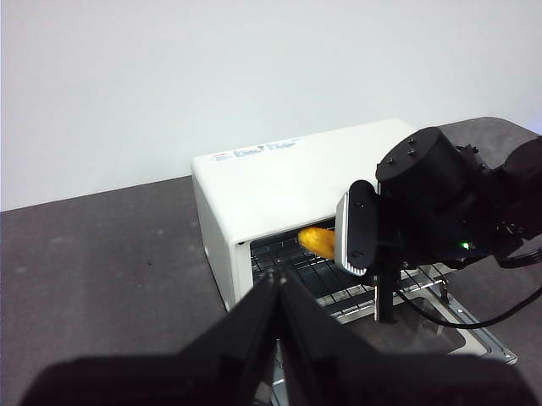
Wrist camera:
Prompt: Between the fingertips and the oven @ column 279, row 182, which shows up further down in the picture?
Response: the fingertips

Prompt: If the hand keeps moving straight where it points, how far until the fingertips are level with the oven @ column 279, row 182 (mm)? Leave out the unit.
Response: 364

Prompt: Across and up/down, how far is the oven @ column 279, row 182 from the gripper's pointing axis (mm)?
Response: right: 2 / down: 75

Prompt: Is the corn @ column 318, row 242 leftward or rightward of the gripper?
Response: right

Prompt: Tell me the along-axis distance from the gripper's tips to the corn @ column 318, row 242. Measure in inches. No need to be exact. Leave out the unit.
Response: 9

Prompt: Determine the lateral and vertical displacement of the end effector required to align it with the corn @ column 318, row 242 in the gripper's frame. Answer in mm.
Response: right: 37 / down: 88

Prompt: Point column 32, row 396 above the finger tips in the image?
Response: no

